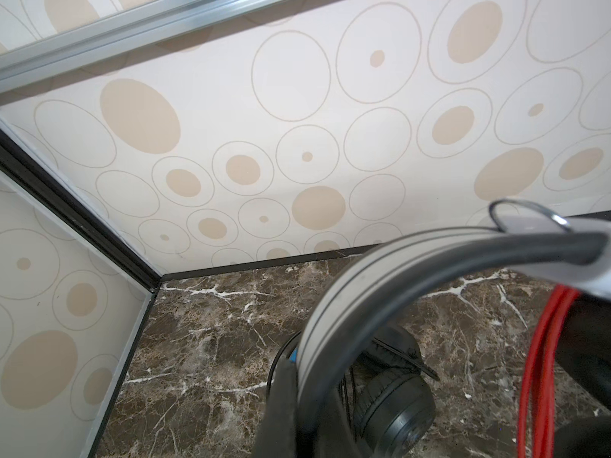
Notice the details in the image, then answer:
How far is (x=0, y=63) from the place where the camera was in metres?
0.288

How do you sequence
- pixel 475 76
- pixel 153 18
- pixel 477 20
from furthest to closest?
1. pixel 475 76
2. pixel 477 20
3. pixel 153 18

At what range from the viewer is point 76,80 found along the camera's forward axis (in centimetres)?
32.8

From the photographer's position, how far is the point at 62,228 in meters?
0.460

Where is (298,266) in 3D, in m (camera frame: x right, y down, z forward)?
(-0.016, 0.073, 0.541)

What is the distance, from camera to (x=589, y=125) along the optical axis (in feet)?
1.274

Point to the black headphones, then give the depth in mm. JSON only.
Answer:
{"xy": [395, 399], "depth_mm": 283}

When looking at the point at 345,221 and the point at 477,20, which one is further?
the point at 345,221

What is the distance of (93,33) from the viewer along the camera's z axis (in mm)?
272

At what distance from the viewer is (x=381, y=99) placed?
0.357 metres

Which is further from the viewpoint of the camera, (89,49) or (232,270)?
(232,270)

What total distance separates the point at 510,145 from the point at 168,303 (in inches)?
27.30

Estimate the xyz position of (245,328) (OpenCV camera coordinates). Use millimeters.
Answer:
(-113, 174, 478)

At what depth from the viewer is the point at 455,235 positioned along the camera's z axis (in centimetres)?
7.4

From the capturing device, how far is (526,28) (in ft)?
0.997

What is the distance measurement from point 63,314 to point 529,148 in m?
0.824

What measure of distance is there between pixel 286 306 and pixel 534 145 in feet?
1.590

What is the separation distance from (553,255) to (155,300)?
652 millimetres
